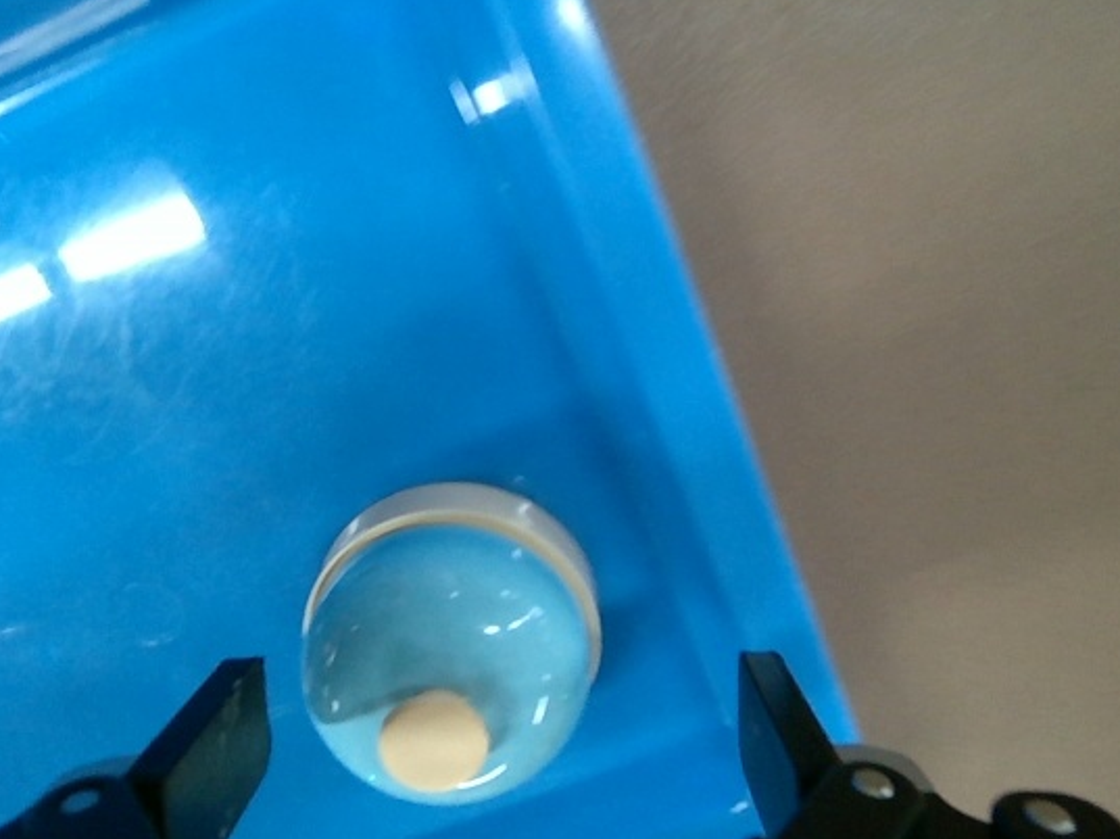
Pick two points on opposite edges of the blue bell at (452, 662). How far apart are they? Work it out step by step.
Real size ≈ 6.3 cm
Edges: (452, 483), (452, 804)
Size in the image = 804 - 483 = 321 px
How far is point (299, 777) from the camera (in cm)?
20.1
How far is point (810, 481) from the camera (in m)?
0.181
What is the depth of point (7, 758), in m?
0.198
